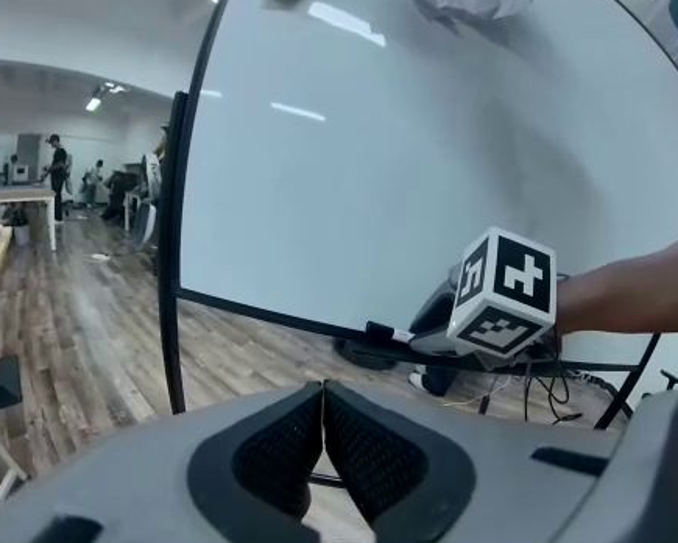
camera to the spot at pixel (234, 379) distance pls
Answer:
approx. 47 inches
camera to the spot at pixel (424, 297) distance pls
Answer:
approx. 13 inches
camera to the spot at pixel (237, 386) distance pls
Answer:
approx. 46 inches
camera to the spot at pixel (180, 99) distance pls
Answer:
approx. 10 inches
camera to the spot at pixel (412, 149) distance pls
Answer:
approx. 11 inches
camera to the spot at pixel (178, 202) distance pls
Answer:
approx. 12 inches
